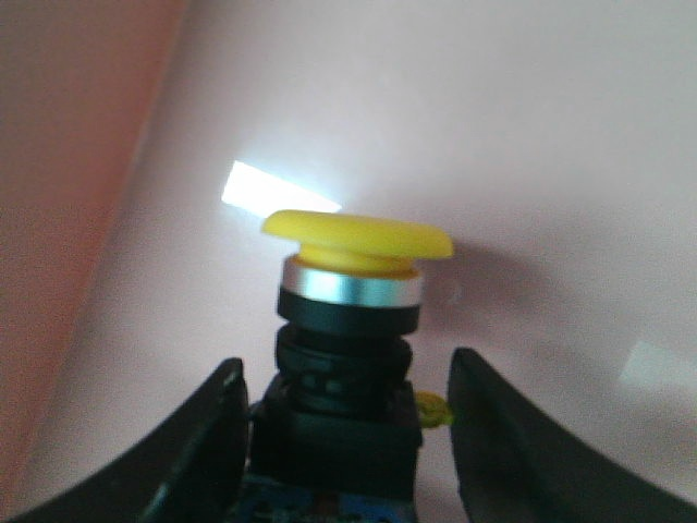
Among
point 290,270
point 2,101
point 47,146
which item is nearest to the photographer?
point 290,270

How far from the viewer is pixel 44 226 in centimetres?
16.9

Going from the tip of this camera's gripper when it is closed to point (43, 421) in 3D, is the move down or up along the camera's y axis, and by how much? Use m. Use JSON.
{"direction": "down", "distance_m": 0.025}

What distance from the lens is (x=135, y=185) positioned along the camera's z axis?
17.3cm

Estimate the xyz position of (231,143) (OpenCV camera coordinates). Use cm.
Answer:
(-3.9, -3.4, 17.2)

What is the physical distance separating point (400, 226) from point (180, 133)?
10.4 cm

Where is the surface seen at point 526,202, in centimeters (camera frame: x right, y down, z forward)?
(5.6, -1.5, 17.2)

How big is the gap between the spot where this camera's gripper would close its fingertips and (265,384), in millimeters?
67

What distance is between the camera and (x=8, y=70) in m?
0.13

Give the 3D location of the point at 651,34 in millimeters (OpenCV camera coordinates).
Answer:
(93, -67, 166)

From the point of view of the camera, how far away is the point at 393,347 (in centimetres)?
10.3

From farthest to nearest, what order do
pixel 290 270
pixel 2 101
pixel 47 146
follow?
pixel 47 146, pixel 2 101, pixel 290 270

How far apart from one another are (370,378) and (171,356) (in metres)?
0.10

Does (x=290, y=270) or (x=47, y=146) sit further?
(x=47, y=146)

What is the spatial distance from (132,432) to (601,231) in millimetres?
167

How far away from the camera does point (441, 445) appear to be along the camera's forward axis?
17.3 cm

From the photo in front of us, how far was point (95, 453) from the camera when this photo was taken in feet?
0.59

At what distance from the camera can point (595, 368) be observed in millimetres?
176

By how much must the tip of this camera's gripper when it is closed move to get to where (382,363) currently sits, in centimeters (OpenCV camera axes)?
(0.5, -1.1, -2.0)

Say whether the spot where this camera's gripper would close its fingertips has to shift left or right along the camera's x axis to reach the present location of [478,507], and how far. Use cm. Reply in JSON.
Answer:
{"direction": "right", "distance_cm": 2.2}

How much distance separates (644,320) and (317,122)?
0.405 feet

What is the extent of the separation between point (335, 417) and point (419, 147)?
10.2 centimetres

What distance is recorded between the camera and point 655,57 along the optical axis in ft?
0.55

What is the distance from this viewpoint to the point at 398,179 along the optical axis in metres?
0.17

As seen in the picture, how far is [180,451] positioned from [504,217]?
0.415 ft

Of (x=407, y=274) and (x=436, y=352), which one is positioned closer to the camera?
(x=407, y=274)

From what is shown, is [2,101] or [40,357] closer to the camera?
[2,101]
